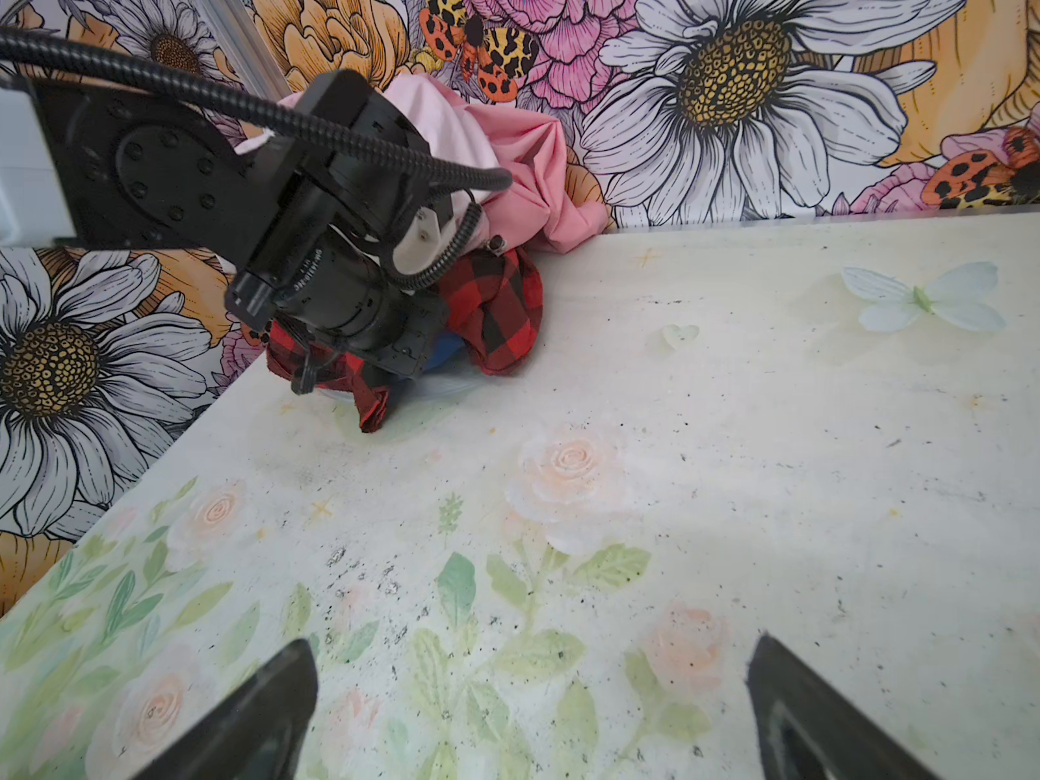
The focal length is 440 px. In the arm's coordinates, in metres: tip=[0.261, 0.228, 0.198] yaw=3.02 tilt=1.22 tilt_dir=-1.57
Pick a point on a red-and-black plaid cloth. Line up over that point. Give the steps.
Red-and-black plaid cloth: at (501, 303)
Where the gripper would land: (638, 761)
Offset right in the picture ≈ -0.061 m
Offset up in the picture ≈ 0.304 m
Picture right, in the arm's axes = (cos(yaw), sin(yaw)) = (cos(3.02), sin(3.02)) = (-0.993, 0.121)
Picture up, in the arm's axes = (-sin(yaw), cos(yaw)) = (-0.121, -0.993)
Move = offset right × picture right + offset up × picture up = -0.061 × (-0.993, 0.121) + 0.304 × (-0.121, -0.993) = (0.024, -0.309) m
Target = tip + move = (0.261, 0.228) + (0.024, -0.309) = (0.285, -0.081) m
Distance to move = √(0.024² + (-0.309)²) = 0.310 m
Lined up to begin with (within 0.02 m)? 0.310 ≥ 0.02, so no
